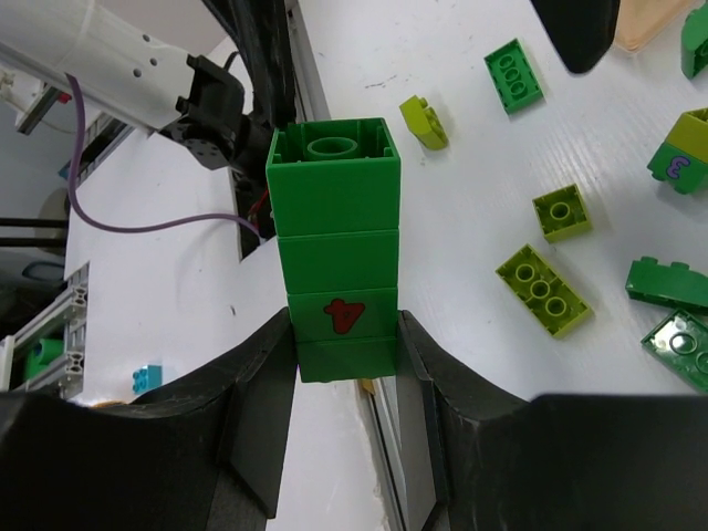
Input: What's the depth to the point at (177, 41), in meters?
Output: About 0.676 meters from the camera.
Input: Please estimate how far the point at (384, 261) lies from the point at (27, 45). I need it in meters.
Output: They're about 0.372 meters apart.
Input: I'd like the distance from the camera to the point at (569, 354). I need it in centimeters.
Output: The point at (569, 354) sits about 30.1 centimeters away.
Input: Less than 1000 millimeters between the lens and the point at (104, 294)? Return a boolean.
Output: true
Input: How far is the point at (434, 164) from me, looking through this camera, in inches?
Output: Estimated at 16.1 inches.
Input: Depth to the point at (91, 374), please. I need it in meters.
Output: Approximately 0.676 meters.
